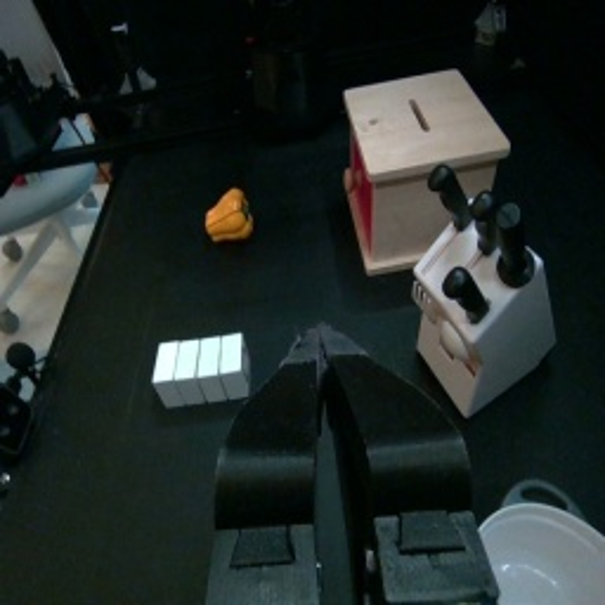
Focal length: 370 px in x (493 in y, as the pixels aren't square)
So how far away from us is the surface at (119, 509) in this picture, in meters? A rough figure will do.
0.35 meters from the camera.
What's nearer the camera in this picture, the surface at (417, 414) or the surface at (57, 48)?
That's the surface at (417, 414).
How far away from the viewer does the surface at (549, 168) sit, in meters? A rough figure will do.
Maybe 0.58 meters.
